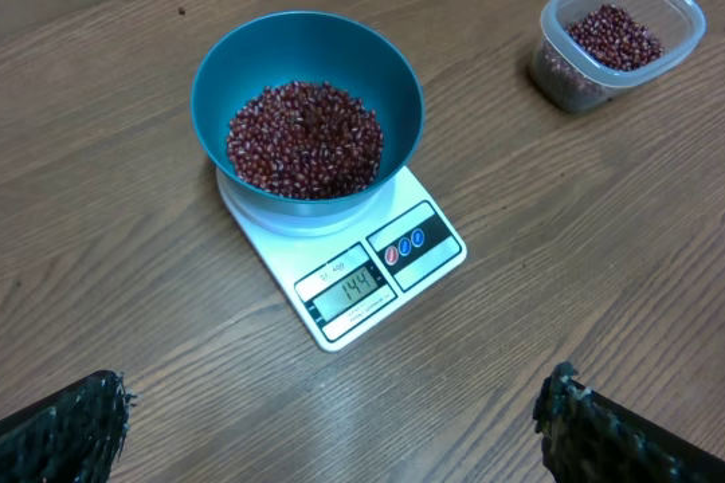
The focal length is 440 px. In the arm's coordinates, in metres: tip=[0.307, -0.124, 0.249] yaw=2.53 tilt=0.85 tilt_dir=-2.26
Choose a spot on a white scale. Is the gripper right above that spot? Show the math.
White scale: at (353, 260)
Spot straight below the gripper: (305, 416)
Offset right in the picture ≈ 0.034 m
Offset up in the picture ≈ 0.118 m
Picture right, in the arm's axes = (cos(yaw), sin(yaw)) = (cos(2.53), sin(2.53)) = (-0.819, 0.574)
Picture up, in the arm's axes = (-sin(yaw), cos(yaw)) = (-0.574, -0.819)
Move = offset right × picture right + offset up × picture up = 0.034 × (-0.819, 0.574) + 0.118 × (-0.574, -0.819) = (-0.096, -0.077) m
Target = tip + move = (0.307, -0.124) + (-0.096, -0.077) = (0.211, -0.201) m
Length of the move = √((-0.096)² + (-0.077)²) = 0.123 m
Lined up (within 0.02 m)? 0.123 ≥ 0.02, so no
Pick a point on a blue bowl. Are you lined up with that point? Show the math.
Blue bowl: at (293, 46)
Spot straight below the gripper: (305, 416)
Offset right in the picture ≈ -0.022 m
Offset up in the picture ≈ 0.281 m
Picture right, in the arm's axes = (cos(yaw), sin(yaw)) = (cos(2.53), sin(2.53)) = (-0.819, 0.574)
Picture up, in the arm's axes = (-sin(yaw), cos(yaw)) = (-0.574, -0.819)
Move = offset right × picture right + offset up × picture up = -0.022 × (-0.819, 0.574) + 0.281 × (-0.574, -0.819) = (-0.143, -0.243) m
Target = tip + move = (0.307, -0.124) + (-0.143, -0.243) = (0.164, -0.367) m
Length of the move = √((-0.143)² + (-0.243)²) = 0.282 m
Lined up (within 0.02 m)? 0.282 ≥ 0.02, so no
